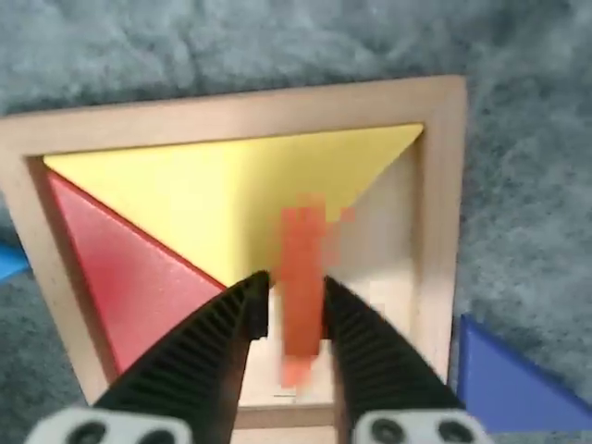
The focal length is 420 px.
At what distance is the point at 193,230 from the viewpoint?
123 millimetres

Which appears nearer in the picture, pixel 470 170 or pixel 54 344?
pixel 470 170

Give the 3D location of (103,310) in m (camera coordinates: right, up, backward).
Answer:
(-0.062, -0.031, -0.139)

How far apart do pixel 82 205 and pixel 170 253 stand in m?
0.03

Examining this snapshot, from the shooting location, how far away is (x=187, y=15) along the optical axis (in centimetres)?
10.4

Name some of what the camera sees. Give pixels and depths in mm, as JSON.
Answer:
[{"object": "red triangle", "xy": [129, 277], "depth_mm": 132}, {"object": "yellow triangle", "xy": [213, 195], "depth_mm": 117}, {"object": "square wooden tray", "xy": [450, 232], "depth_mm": 113}]

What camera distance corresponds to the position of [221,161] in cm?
11.2

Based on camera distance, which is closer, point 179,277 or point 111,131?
point 111,131

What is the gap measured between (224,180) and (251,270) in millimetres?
30

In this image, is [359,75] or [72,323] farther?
[72,323]

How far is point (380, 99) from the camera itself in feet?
0.33

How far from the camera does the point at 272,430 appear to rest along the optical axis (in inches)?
5.84

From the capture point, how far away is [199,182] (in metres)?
0.12

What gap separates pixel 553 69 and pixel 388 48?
41 millimetres

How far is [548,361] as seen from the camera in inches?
5.50

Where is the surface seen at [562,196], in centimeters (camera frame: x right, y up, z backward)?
(7.6, 0.6, -11.7)

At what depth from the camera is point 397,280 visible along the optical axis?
0.13 m

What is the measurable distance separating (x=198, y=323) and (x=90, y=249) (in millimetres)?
50
